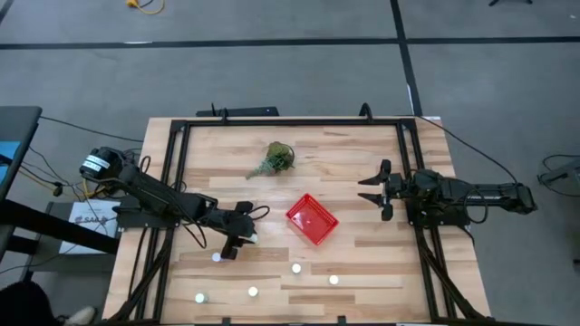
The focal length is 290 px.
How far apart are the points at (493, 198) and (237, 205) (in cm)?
76.9
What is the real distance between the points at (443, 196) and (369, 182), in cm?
21.3
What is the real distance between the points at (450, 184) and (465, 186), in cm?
4.2
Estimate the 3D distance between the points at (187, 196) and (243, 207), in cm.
19.9
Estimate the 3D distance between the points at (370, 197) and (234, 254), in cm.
44.5
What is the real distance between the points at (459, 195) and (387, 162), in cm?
21.9
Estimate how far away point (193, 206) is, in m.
0.774
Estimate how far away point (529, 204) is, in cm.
84.4
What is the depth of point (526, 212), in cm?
85.3
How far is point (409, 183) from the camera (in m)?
0.869
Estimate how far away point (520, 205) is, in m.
0.832
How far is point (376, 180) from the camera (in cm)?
90.6
